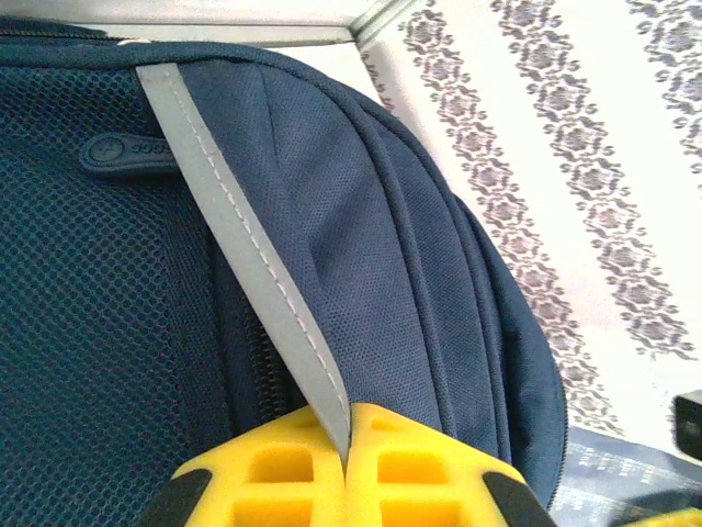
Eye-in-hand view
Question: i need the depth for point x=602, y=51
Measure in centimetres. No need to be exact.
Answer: roughly 53 cm

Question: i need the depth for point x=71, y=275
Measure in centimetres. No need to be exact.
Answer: roughly 10 cm

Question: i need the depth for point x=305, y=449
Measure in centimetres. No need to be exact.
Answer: roughly 7 cm

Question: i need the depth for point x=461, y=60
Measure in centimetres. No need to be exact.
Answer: roughly 63 cm

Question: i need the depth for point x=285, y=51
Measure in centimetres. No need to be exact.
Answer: roughly 52 cm

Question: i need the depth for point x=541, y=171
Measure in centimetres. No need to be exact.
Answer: roughly 62 cm

